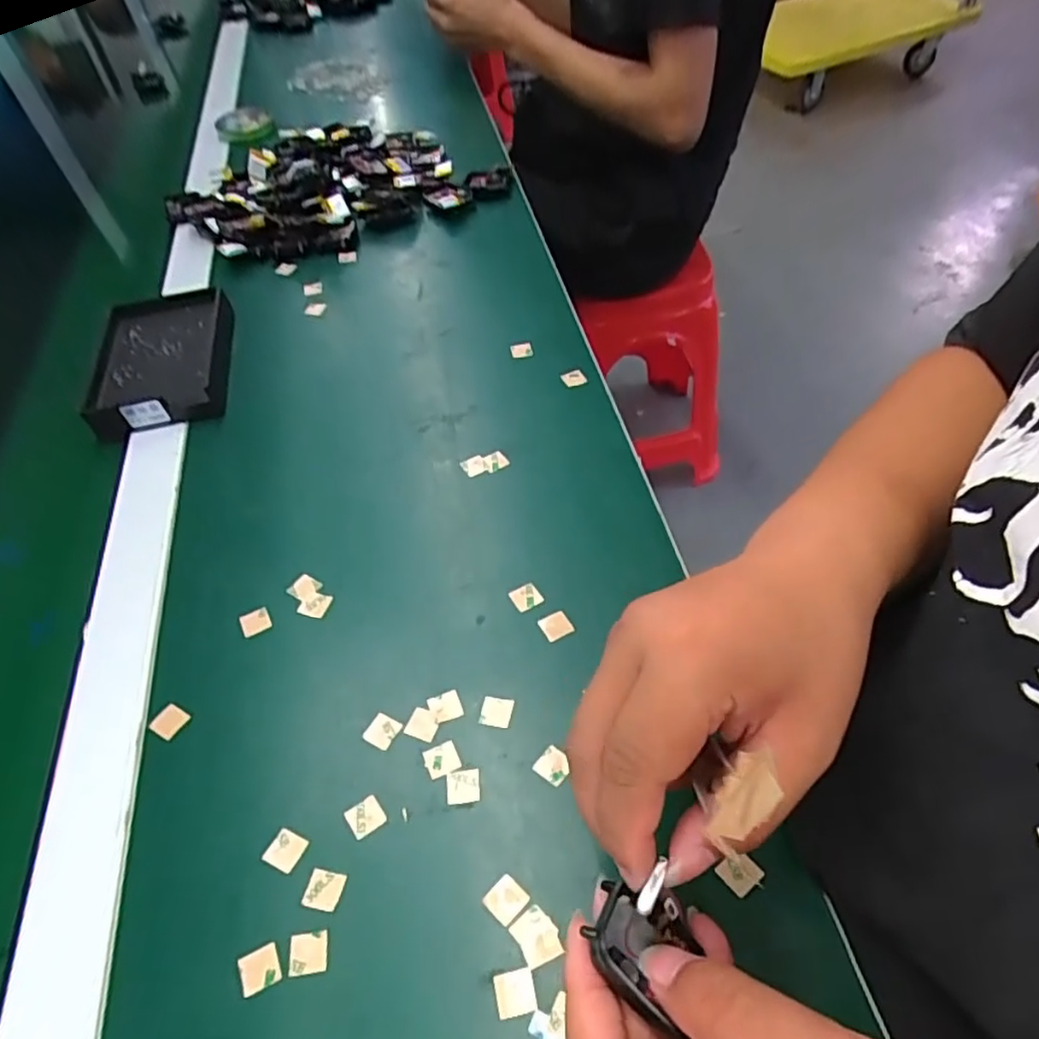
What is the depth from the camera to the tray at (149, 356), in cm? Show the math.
Opposite edges: (219, 289), (98, 438)
Physical size parallel to the image plane ≈ 14.6 cm
Size in pixels = √((219 − 98)² + (438 − 289)²) = 192 px
Focal length ≈ 660 px
Distance = focal length × physical size ÷ size in pixels = 660 × 14.6 ÷ 192 = 50.2 cm
